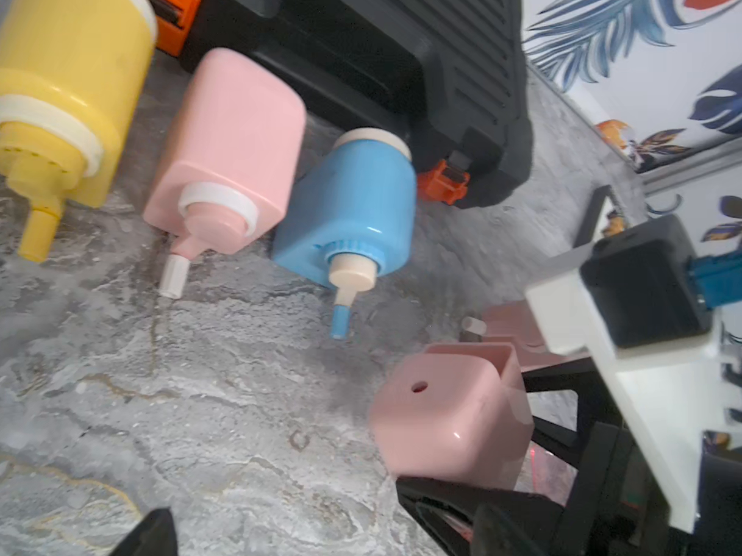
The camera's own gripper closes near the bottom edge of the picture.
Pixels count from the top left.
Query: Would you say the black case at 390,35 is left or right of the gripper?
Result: right
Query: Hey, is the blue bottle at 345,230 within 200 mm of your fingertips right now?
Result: yep
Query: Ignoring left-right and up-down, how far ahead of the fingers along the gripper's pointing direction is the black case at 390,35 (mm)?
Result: 246 mm
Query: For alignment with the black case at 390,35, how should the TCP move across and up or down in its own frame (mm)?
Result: 41 mm to the right and 112 mm up
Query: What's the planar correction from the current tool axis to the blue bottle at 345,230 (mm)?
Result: 9 mm to the right and 23 mm up
